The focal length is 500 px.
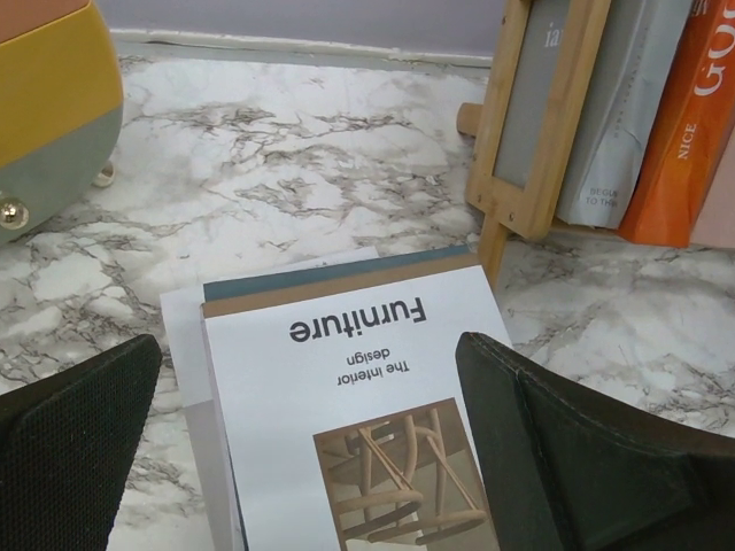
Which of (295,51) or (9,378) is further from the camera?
(295,51)

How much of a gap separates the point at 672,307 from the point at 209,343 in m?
0.458

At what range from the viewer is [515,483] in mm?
108

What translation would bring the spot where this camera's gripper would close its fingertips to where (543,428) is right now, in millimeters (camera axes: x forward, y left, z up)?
(-55, -50, -8)

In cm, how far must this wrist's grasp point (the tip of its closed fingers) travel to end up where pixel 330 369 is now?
10.3

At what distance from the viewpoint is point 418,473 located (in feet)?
0.785

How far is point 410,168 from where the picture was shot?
50.8cm

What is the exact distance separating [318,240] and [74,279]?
0.208 meters

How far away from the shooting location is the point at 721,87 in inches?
12.19

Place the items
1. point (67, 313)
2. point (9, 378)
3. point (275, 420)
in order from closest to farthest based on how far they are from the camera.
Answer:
point (275, 420), point (9, 378), point (67, 313)

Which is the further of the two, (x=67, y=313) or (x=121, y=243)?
(x=121, y=243)

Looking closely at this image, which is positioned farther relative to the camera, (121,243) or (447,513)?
(121,243)

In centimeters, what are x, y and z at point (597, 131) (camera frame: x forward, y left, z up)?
(32.7, -14.5, 9.1)

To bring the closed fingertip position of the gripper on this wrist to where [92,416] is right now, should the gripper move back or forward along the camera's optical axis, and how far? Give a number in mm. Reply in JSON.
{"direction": "back", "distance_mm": 47}

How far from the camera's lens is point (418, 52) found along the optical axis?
0.583m

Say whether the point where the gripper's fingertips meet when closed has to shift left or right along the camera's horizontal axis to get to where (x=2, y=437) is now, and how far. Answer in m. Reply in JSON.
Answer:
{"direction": "left", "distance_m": 0.039}

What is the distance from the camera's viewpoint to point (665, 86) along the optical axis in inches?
12.69

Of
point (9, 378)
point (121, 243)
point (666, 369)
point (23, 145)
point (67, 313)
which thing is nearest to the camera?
point (23, 145)

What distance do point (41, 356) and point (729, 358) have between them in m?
0.606

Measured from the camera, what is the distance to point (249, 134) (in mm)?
484

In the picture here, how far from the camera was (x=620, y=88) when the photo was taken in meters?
0.323

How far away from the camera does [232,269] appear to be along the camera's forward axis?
42.3 centimetres

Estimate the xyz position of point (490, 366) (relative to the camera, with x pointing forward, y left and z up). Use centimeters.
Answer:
(12.3, -3.0, -2.2)

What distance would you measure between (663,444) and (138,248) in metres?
0.419

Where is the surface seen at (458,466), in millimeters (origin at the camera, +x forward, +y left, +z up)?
(245, -44, -93)

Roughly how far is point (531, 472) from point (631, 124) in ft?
0.973

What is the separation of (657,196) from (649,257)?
0.732 ft
